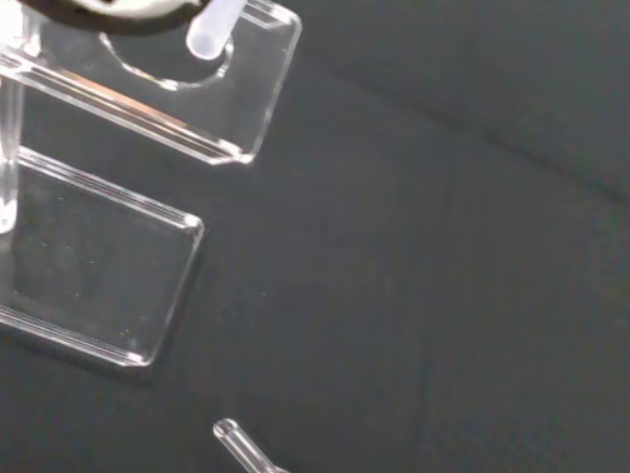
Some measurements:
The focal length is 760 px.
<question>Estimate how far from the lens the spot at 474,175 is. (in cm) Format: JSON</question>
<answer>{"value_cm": 56.5}</answer>
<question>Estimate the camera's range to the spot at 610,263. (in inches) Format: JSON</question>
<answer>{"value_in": 22.6}</answer>
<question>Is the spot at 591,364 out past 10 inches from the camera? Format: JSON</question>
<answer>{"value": true}</answer>
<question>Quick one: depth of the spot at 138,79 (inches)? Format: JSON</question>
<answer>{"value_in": 10.3}</answer>
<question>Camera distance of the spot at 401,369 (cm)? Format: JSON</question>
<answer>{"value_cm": 46.4}</answer>
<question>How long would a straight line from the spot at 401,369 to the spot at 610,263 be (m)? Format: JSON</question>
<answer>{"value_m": 0.212}</answer>
